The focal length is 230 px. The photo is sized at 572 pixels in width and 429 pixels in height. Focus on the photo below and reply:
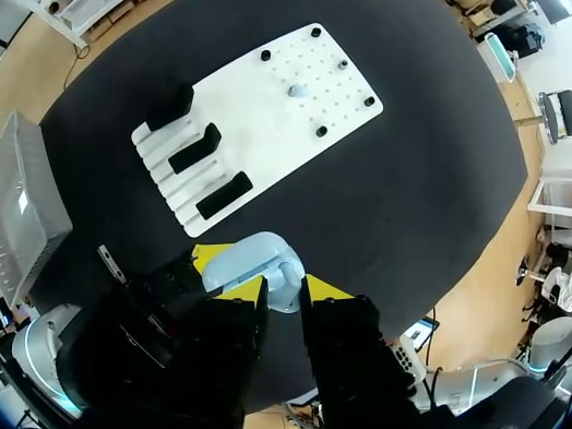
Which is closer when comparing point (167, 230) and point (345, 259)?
point (167, 230)

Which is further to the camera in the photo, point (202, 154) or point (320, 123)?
point (320, 123)

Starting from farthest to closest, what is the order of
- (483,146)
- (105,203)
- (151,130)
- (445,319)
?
(445,319) > (483,146) > (105,203) > (151,130)

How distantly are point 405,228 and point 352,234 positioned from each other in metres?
0.09

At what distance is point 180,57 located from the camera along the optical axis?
230 mm

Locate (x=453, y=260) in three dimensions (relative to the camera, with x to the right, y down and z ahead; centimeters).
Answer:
(28.9, 8.7, 32.0)

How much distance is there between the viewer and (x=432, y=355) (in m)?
1.31

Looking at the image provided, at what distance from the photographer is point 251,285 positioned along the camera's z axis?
0.314 ft

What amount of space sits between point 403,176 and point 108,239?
42.1cm

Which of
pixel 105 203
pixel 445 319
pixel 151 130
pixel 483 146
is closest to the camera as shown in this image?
pixel 151 130

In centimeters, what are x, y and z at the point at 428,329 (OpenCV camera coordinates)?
(63.9, 54.2, 81.4)

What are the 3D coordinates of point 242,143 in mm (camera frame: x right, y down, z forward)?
(-49, -80, 251)

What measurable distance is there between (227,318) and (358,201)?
24.4 centimetres

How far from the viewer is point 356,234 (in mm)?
289

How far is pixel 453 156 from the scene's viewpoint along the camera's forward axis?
0.962ft

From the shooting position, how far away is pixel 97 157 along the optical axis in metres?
0.24

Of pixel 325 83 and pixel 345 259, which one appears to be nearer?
pixel 325 83

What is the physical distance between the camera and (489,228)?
1.071 ft

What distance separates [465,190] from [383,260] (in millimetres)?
197

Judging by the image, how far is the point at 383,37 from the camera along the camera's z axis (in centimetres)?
25.3

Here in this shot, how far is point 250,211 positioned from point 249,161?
58 millimetres

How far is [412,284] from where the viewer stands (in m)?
0.31

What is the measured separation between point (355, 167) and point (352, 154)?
0.02 meters
